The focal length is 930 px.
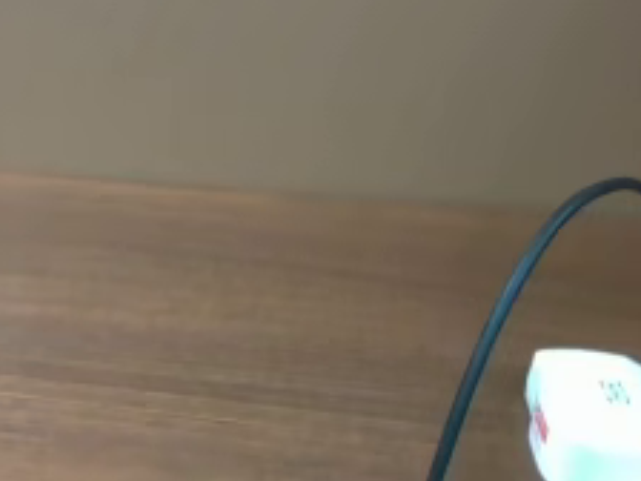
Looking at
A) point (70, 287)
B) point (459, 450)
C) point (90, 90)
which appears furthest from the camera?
point (90, 90)

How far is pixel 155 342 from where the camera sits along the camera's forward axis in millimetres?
456

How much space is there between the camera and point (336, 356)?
0.463 meters

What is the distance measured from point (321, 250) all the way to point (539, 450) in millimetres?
225

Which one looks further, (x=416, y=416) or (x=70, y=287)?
(x=70, y=287)

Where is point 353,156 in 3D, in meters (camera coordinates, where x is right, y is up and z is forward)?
(0.020, 0.056, 0.620)

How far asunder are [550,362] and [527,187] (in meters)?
0.273

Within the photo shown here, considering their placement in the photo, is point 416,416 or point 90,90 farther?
point 90,90

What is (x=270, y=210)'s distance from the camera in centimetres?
60.1

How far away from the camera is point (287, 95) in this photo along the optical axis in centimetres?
59.9

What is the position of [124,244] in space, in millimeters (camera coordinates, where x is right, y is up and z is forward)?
(-117, -3, 543)

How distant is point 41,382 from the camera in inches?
16.46

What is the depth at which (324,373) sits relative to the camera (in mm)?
450

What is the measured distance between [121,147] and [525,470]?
0.342m

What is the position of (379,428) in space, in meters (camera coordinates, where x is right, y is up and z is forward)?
(0.025, -0.083, 0.417)

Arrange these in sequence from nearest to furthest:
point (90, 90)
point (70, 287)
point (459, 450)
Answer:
point (459, 450) → point (70, 287) → point (90, 90)

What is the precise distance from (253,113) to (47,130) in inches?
5.46

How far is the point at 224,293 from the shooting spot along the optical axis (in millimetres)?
505

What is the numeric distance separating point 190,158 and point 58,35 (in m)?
0.117

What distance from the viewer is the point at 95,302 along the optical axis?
0.482 meters

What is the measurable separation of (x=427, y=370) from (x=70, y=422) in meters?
0.174

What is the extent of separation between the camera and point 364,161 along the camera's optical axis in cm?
62.1

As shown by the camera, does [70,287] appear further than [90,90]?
No
